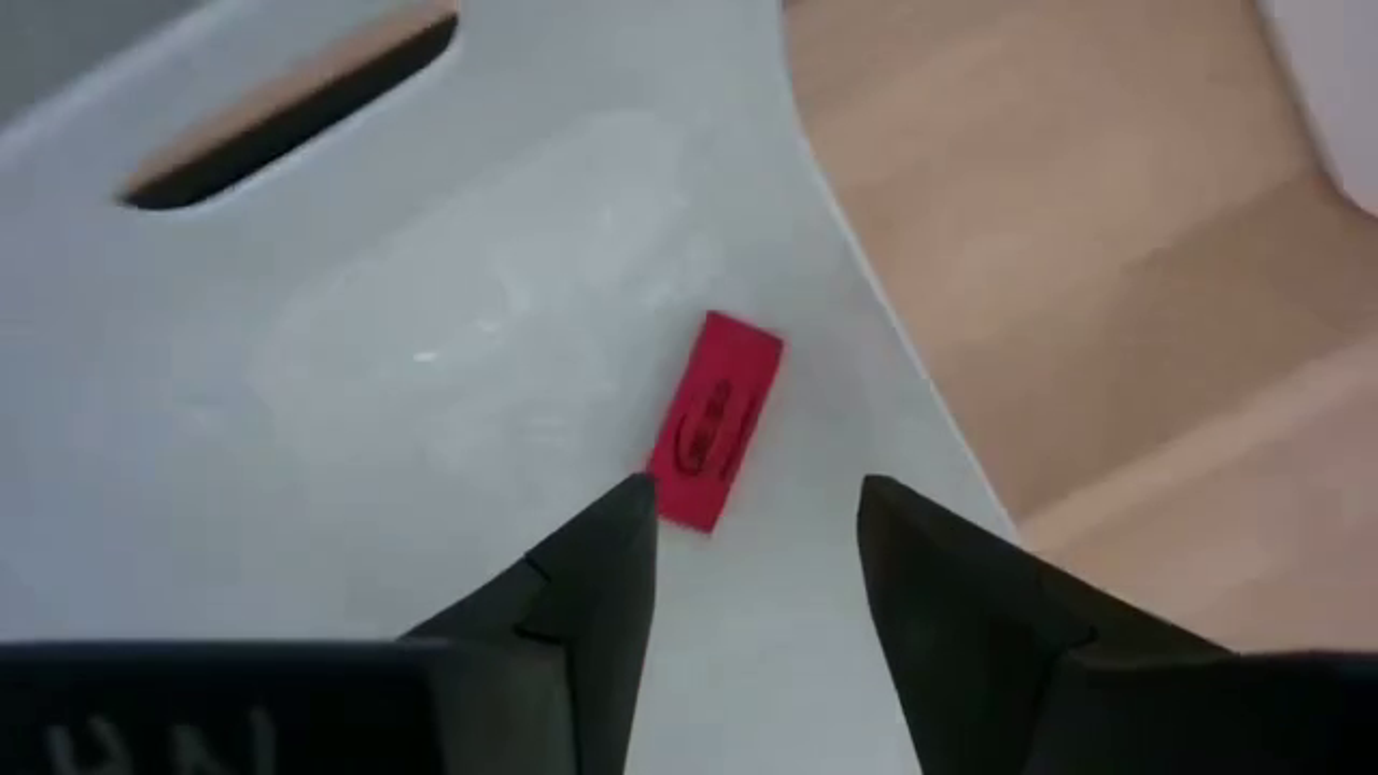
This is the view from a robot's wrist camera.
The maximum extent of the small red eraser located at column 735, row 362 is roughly 4.9 centimeters.
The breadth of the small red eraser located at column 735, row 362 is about 2.0 centimeters.
